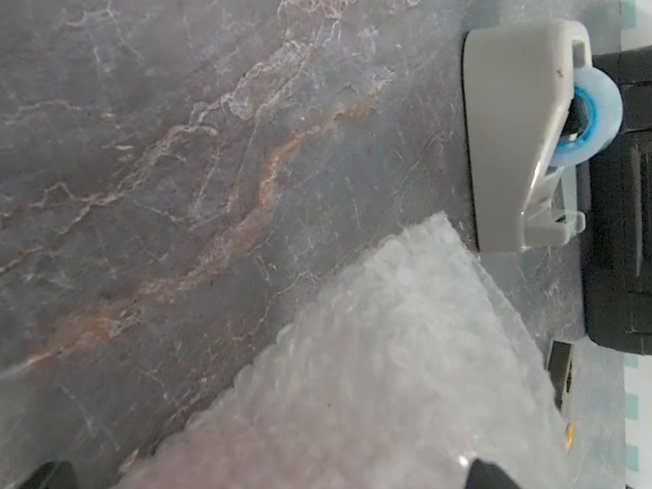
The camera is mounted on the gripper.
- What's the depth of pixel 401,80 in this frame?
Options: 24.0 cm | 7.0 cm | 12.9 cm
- 24.0 cm
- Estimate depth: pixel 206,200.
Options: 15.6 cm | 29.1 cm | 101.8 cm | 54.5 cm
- 15.6 cm
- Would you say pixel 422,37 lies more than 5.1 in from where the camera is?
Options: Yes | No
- Yes
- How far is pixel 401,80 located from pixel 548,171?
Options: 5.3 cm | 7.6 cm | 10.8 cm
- 10.8 cm
